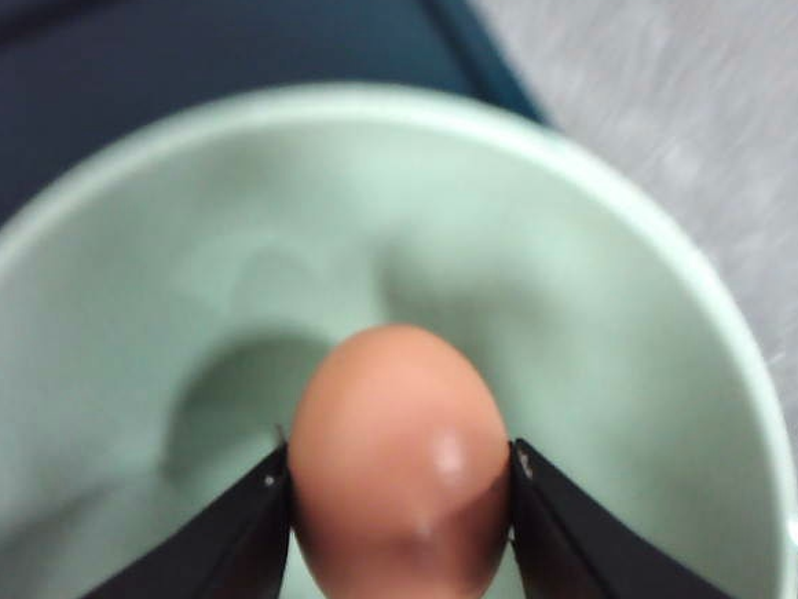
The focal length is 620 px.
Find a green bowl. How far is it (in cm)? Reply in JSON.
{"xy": [146, 320], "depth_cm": 12.5}
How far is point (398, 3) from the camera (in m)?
0.17
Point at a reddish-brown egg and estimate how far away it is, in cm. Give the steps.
Pixel: (399, 442)
Opposite edges: (293, 481), (508, 481)
Size in pixels = 508 - 293 = 215 px
Real size ≈ 3.8 cm
Depth = focal length · real size / size in pixels = 620 · 3.8 / 215 = 11.0 cm
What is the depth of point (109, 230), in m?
0.10
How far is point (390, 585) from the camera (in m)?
0.10
